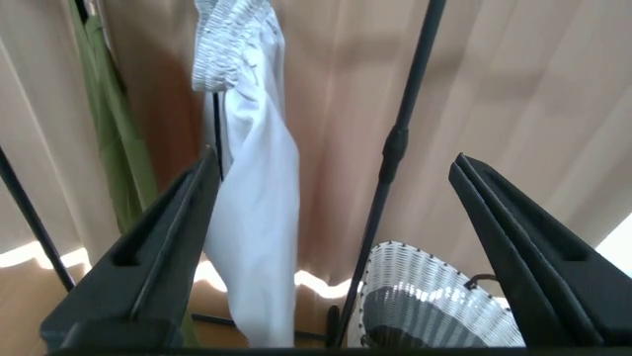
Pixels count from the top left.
Which object has the greater depth, the spot at (187, 108) or the spot at (35, 318)?
=> spot at (35, 318)
Say which is more distant from the camera: the spot at (37, 301) or the spot at (397, 141).
=> spot at (37, 301)
Judging from the image, how far is the spot at (178, 155) from the spot at (397, 141) (millimeters)? Number only.
=> 536
Distance of the spot at (396, 327) from the lens (millimeters)? Number only.
=> 856
Looking at this photo, what's the depth of the spot at (178, 155) (millimeters)? Number only.
=> 765
Find the distance between the spot at (210, 328) and the camera. I need it in millimeters. Number only.
=> 995
Based on this photo, what's the distance between the spot at (396, 327) and the spot at (210, 328) (millimeters)? Number only.
=> 564
Please estimate how far the spot at (35, 318) lies from the spot at (187, 108). I need it in millimeters. Number only.
=> 849
